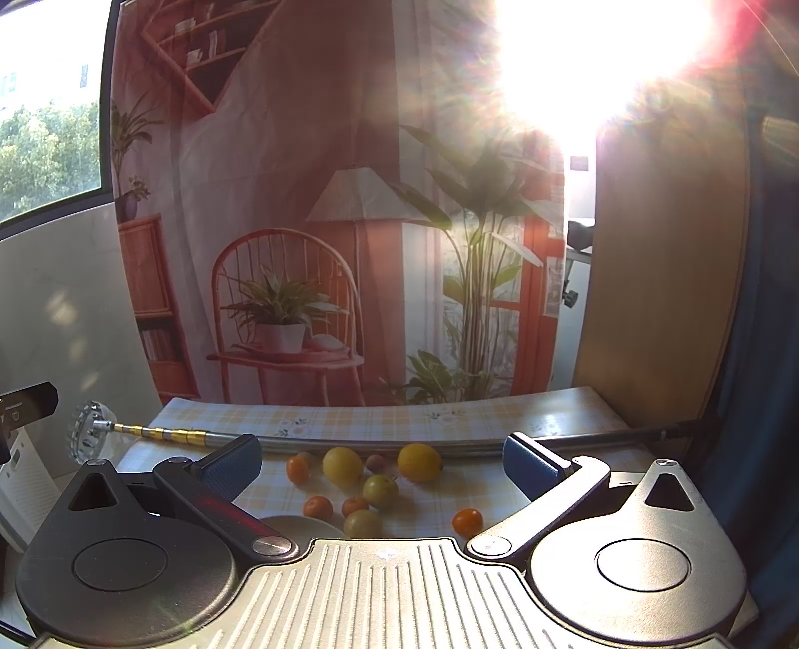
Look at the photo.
For my lab report, what is the width of the green fruit at column 381, row 492?
a) 9 cm
b) 2 cm
c) 5 cm
c)
I want to know how far the long metal rod is from the camera.
a) 14 cm
b) 27 cm
c) 7 cm
d) 53 cm
d)
